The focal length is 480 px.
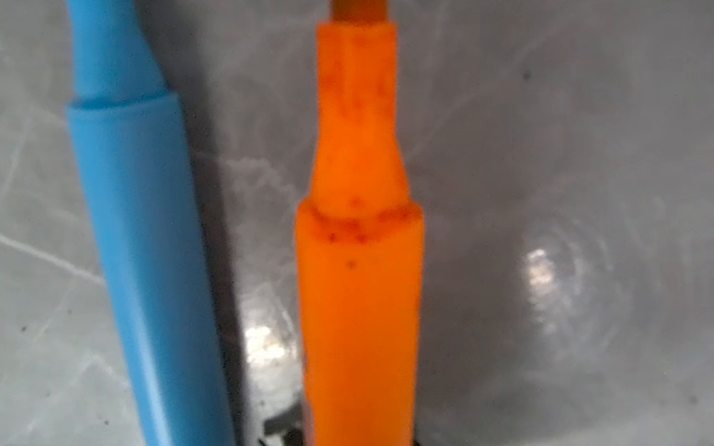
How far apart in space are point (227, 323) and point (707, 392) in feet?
0.285

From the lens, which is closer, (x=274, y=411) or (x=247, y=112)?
(x=247, y=112)

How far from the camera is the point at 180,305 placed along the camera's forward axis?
73mm

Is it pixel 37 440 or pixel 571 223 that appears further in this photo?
pixel 37 440

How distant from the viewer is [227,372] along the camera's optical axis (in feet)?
0.301

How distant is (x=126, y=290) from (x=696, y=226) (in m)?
0.088

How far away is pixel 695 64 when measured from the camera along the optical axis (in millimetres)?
66

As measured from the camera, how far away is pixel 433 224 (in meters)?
0.077

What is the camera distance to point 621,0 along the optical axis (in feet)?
0.208

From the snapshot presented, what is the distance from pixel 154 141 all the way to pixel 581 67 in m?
0.060

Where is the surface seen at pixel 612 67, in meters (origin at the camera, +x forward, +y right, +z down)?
(0.067, 0.036, -0.021)

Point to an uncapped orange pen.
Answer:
[359, 264]

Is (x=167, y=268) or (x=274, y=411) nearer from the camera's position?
(x=167, y=268)

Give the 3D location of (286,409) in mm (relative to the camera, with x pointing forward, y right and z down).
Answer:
(95, -14, 34)

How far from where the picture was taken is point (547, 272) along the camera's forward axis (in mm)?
80

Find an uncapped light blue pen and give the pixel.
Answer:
[142, 264]

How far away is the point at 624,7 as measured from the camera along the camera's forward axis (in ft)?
0.210

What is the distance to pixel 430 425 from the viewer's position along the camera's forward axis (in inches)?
3.73

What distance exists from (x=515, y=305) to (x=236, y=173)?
51 millimetres
